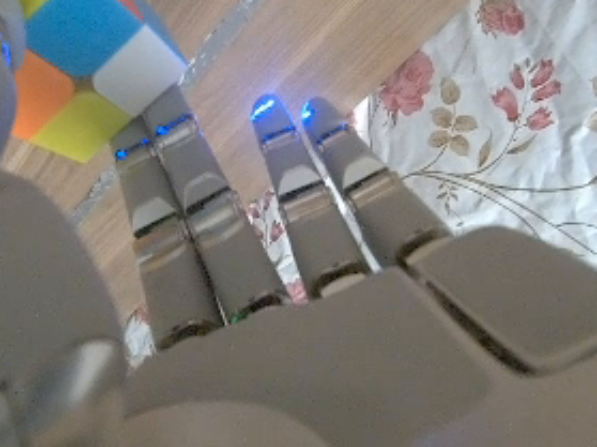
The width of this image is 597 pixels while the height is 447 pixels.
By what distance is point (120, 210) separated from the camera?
15.31 inches

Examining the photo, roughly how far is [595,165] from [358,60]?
0.669ft

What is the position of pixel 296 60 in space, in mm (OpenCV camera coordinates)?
(-3, -112, 353)

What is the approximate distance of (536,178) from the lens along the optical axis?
427mm

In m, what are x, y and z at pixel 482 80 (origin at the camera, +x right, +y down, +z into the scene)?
(0.164, -0.120, 0.446)

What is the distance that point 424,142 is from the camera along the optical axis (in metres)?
0.48

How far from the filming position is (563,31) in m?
0.41

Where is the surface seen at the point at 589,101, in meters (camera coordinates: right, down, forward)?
(0.230, -0.091, 0.405)

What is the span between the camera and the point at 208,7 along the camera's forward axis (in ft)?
0.81

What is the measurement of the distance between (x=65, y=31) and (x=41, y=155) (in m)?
0.18

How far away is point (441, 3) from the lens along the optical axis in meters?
0.42

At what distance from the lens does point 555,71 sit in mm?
416

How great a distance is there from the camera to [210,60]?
289 millimetres

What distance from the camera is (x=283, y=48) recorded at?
327 millimetres
